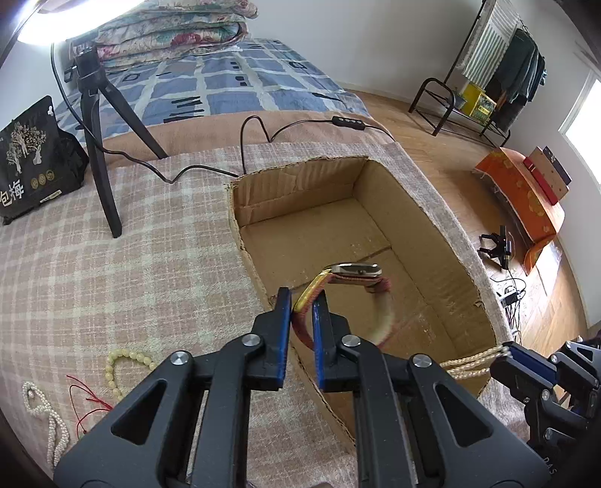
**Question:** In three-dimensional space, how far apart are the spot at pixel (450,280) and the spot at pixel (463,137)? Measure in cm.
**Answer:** 216.6 centimetres

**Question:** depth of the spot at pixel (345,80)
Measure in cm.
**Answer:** 136.3 centimetres

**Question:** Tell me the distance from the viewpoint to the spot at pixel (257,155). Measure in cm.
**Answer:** 29.5 centimetres

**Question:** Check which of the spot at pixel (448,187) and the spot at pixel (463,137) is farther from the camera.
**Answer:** the spot at pixel (463,137)

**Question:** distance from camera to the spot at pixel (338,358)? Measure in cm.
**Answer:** 7.2 centimetres

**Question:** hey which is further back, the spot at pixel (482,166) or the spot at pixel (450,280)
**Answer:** the spot at pixel (482,166)

